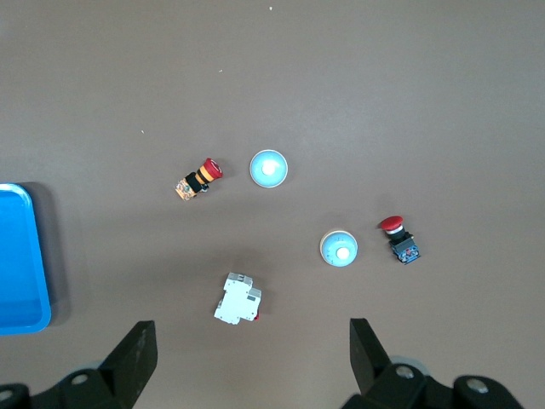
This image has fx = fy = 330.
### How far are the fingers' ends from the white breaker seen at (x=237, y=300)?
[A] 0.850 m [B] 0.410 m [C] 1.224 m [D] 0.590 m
[B]

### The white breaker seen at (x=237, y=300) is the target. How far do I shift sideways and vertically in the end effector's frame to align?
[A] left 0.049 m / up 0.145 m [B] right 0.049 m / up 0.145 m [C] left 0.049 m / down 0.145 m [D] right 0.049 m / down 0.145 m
[C]

